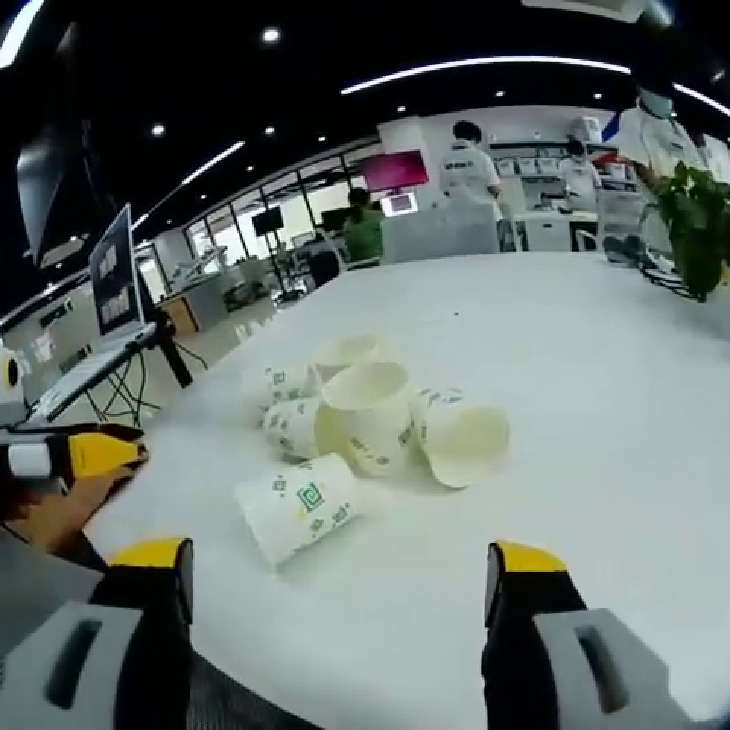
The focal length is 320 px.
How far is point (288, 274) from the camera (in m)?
4.33
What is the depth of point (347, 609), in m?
0.18
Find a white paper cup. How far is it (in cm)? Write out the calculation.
Position in the image: (368, 394)
Edge pixels: (365, 363), (370, 474)
Size in pixels = √((370 - 365)² + (474 - 363)²) = 111 px
True size ≈ 10.1 cm
Depth = focal length × true size / size in pixels = 320 × 10.1 / 111 = 29.1 cm
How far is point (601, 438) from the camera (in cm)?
22.1
